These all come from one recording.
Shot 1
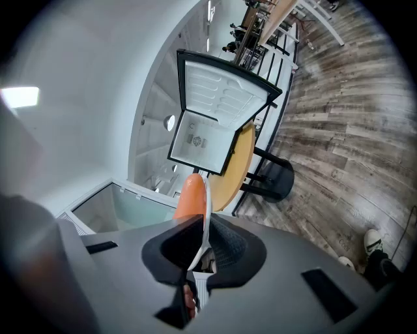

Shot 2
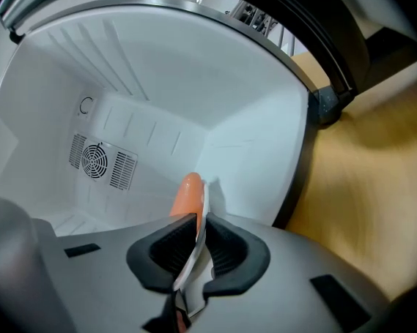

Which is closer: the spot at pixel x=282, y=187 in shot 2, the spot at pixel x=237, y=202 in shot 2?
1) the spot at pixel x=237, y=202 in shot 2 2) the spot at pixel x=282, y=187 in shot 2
2)
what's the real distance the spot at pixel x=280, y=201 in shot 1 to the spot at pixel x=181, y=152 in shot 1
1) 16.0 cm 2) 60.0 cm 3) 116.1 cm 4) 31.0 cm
3)
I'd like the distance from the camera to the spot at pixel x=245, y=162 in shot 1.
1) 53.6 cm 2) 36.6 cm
1)
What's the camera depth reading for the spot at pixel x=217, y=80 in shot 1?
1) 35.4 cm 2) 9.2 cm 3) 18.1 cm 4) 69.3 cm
1)
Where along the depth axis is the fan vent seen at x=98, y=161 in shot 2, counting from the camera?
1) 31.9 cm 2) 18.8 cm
2)
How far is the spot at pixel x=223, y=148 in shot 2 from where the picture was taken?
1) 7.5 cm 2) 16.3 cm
2)
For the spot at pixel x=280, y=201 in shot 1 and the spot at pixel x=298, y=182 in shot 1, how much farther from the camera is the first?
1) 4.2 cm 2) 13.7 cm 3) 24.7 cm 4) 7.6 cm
2)
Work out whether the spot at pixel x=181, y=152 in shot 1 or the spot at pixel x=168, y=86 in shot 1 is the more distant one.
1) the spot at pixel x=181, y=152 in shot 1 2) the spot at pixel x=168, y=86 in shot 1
2)
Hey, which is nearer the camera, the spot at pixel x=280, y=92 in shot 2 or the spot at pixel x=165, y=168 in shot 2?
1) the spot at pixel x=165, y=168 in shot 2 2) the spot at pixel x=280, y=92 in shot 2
2)
